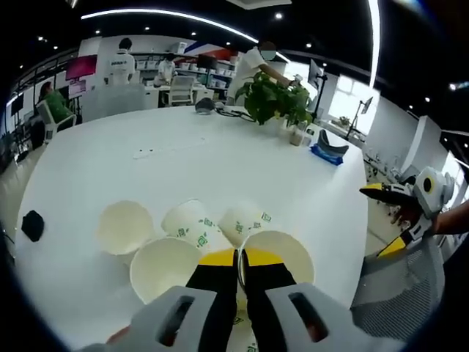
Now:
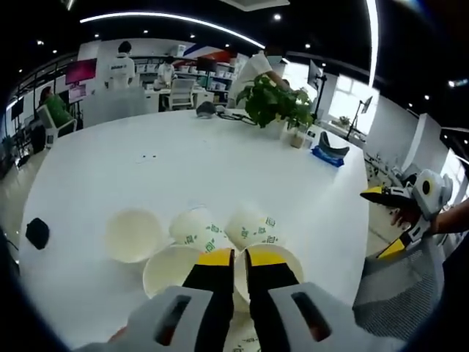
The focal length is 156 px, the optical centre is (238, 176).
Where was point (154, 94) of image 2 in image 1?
[154, 90]
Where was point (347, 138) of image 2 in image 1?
[347, 138]
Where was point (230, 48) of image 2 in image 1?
[231, 46]
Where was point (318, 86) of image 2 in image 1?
[318, 85]
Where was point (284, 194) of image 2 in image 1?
[282, 191]
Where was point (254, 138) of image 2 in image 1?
[253, 135]
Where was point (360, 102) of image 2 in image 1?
[361, 102]
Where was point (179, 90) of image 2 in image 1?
[179, 87]
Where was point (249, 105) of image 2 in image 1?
[248, 101]
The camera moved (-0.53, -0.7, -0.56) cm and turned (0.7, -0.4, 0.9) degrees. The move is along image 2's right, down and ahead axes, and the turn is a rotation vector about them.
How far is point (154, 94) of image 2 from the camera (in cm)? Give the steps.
In image 1: (154, 90)
Lens distortion: too large to triangulate
Estimated depth ~ 219.0 cm
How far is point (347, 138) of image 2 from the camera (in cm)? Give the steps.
In image 1: (347, 138)
Lens distortion: too large to triangulate
Estimated depth ~ 254.4 cm
